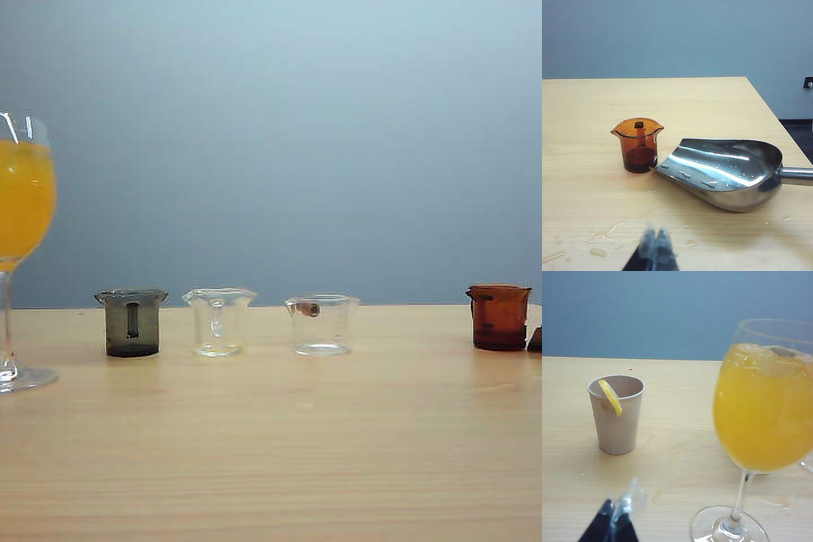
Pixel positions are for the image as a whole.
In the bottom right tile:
In order to align with the goblet at pixel <764, 410>, should the arm translate left or right?
=> right
how far to the beige cup at pixel <617, 431> from the fingertips
Roughly is fine.
=> about 0.24 metres
What advance is still needed to bring the fingertips level with the goblet at pixel <764, 410>? Roughly is fine.
=> about 0.07 metres
